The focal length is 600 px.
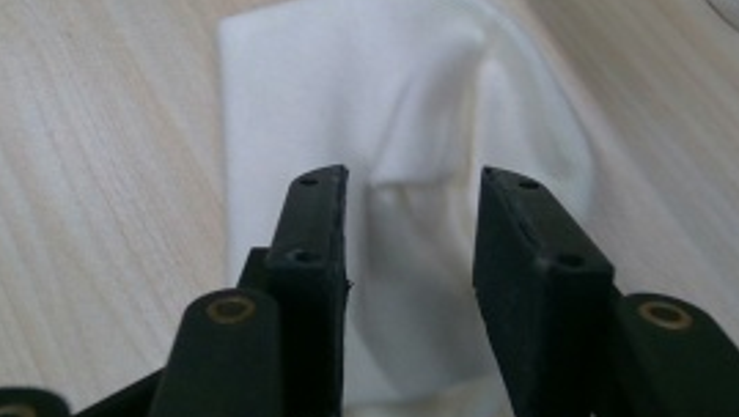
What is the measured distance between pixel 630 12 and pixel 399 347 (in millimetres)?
98

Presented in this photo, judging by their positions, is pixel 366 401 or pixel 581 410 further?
pixel 366 401

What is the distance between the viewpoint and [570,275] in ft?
0.227

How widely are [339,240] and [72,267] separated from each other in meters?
0.087

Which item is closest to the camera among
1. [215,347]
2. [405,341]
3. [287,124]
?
[215,347]

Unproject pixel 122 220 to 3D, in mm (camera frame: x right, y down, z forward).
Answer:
(-59, 3, 140)

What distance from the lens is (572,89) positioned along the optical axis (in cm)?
14.2

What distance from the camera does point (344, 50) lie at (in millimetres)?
120

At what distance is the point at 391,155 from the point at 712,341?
0.203ft

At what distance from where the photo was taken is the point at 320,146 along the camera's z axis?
0.406 ft

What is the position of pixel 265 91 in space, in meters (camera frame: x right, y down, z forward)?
(-0.023, -0.026, 0.128)

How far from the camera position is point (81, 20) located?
0.145 m

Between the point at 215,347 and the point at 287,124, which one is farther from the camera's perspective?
the point at 287,124

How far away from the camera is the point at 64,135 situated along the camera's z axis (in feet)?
0.467

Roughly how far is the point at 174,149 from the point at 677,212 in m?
0.118

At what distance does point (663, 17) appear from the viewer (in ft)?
0.469

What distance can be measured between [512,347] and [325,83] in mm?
67

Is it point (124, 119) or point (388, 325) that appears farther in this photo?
point (124, 119)

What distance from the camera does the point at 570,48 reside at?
143mm

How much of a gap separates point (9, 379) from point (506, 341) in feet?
0.384

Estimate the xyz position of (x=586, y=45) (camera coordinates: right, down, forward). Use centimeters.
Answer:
(5.2, -3.9, 14.3)

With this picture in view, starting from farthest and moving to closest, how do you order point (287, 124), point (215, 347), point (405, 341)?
point (287, 124)
point (405, 341)
point (215, 347)

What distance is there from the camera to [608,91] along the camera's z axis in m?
0.141
